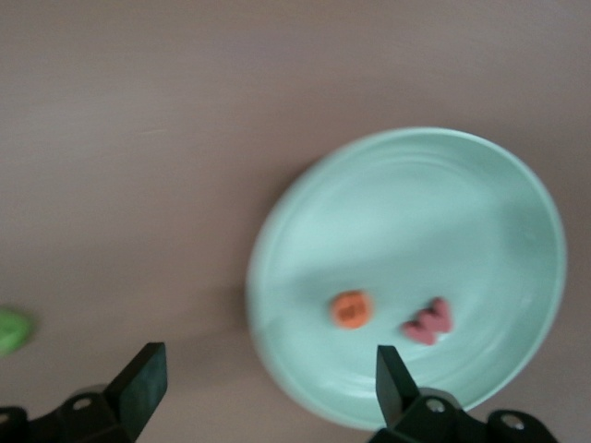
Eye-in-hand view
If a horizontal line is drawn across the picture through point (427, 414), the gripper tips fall above it.
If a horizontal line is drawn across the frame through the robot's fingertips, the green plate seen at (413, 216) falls above it.
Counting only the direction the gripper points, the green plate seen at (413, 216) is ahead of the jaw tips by 7.3 centimeters.
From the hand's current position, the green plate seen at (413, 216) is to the right.
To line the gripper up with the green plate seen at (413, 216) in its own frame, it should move 8.6 centimeters right and 5.6 centimeters up.
